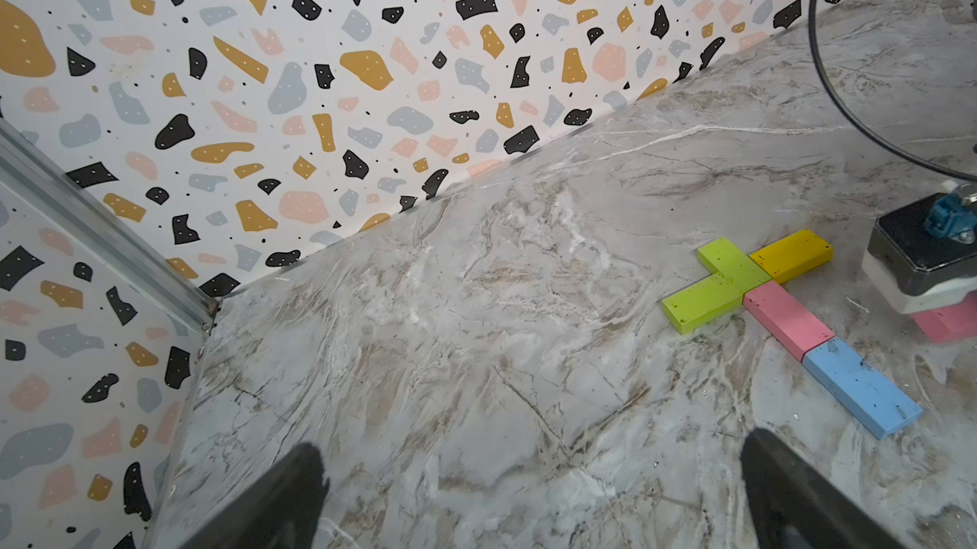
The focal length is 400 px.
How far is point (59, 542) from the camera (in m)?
0.331
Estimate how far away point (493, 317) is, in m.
0.408
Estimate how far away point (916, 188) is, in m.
0.385
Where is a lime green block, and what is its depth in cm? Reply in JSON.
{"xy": [711, 297], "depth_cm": 34.4}
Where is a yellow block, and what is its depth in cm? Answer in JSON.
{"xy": [803, 250], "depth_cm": 35.5}
